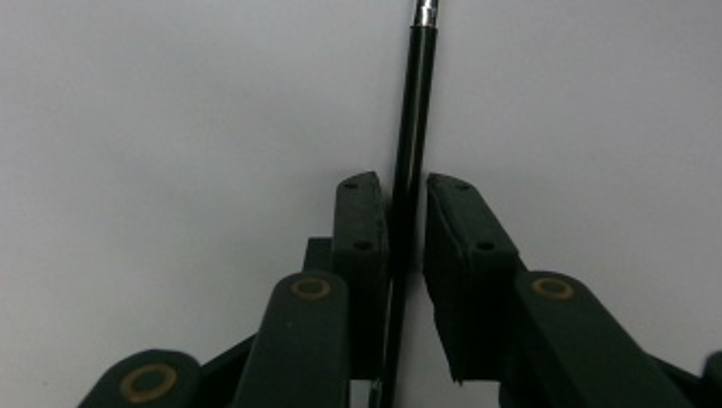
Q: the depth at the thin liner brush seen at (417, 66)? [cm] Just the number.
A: 10.4
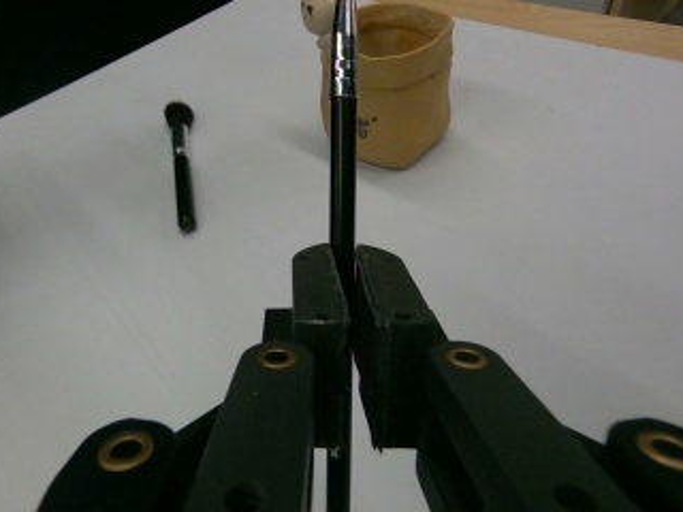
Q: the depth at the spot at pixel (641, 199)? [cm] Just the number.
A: 26.1
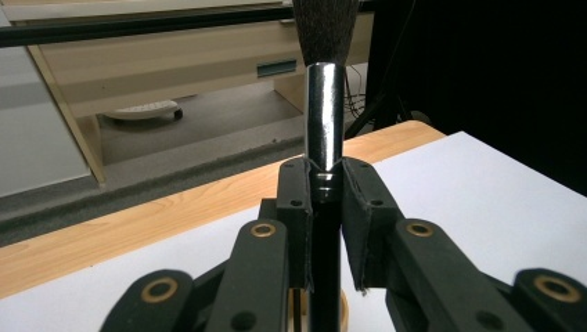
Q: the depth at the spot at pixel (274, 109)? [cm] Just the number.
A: 191.2
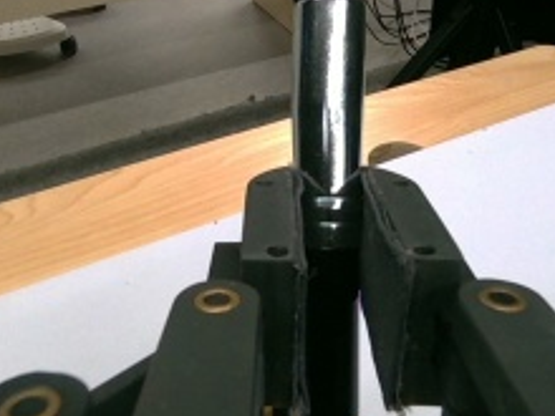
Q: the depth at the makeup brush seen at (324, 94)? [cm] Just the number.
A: 8.5
